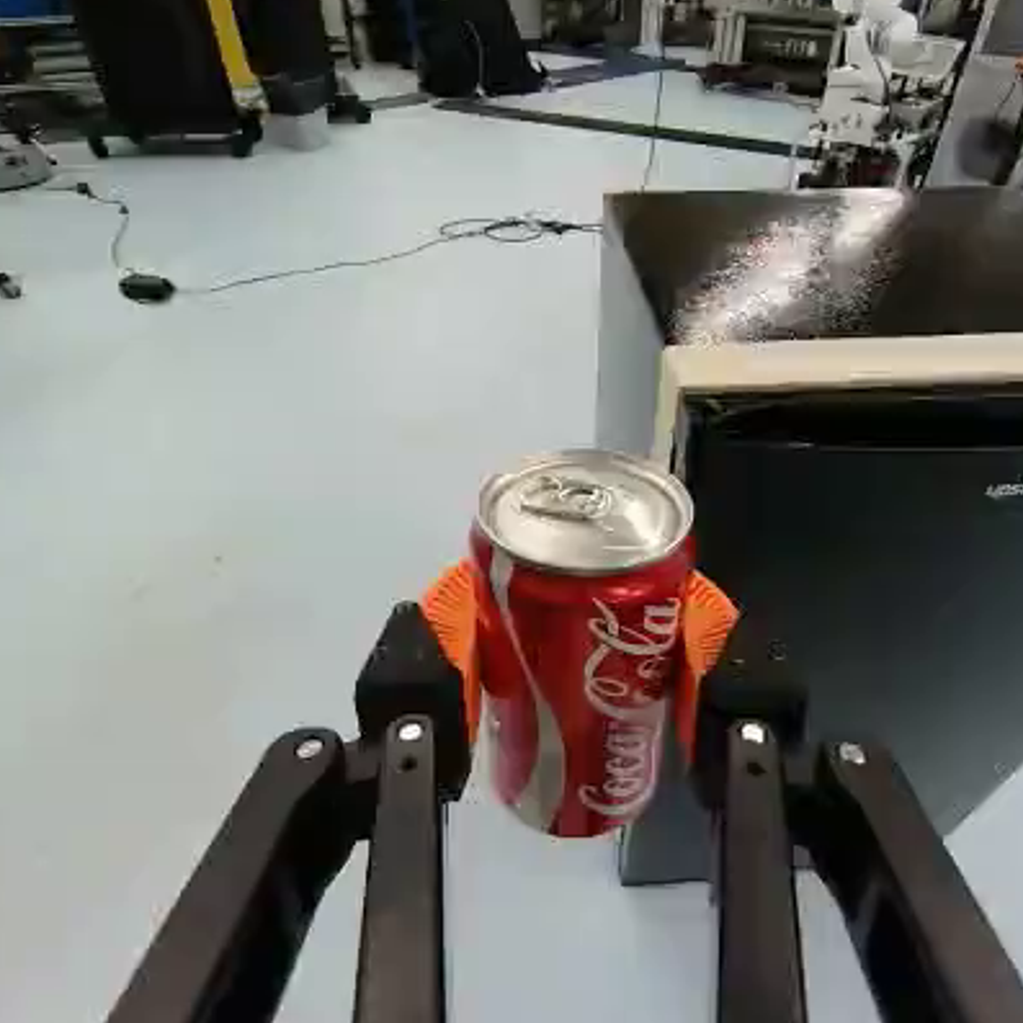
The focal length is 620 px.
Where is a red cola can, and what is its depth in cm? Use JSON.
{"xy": [581, 537], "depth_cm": 15.0}
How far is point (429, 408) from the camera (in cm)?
167.3
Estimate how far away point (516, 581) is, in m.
0.15
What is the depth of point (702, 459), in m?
0.38
